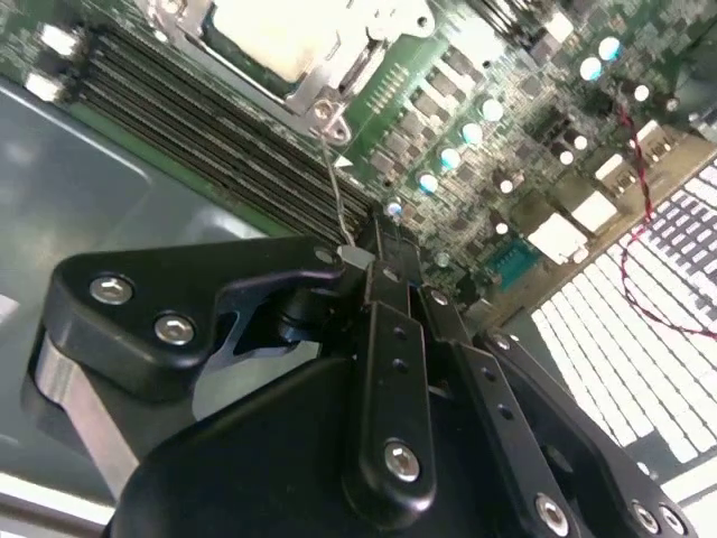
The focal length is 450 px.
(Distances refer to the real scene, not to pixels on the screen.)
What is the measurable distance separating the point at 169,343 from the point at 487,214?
185mm

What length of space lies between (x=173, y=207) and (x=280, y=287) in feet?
0.40

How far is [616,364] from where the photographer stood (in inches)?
6.36

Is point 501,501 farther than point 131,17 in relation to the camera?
No

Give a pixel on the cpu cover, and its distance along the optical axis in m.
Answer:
(376, 40), 0.176 m

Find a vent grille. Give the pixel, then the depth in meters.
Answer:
(672,258), 0.164 meters

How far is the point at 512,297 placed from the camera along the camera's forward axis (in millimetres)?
223

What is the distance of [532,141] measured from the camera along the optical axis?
202 millimetres

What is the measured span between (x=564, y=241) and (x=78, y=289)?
18.8 cm

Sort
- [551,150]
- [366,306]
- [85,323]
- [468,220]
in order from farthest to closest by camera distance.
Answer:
[468,220] → [551,150] → [366,306] → [85,323]

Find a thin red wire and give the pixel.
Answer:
[641, 168]

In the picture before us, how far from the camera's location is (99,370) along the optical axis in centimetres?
6.7

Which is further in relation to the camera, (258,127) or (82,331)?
(258,127)

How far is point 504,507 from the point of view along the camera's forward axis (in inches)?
2.51

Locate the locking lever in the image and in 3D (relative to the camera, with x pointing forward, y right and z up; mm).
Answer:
(335, 186), at (207, -10, 37)

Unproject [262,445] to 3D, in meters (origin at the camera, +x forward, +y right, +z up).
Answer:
(0.062, -0.013, -0.025)

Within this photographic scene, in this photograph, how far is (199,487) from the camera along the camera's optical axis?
53mm

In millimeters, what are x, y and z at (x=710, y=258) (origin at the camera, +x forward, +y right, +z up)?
(152, 123, 3)

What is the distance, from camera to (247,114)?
0.631ft

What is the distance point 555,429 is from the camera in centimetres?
9.6
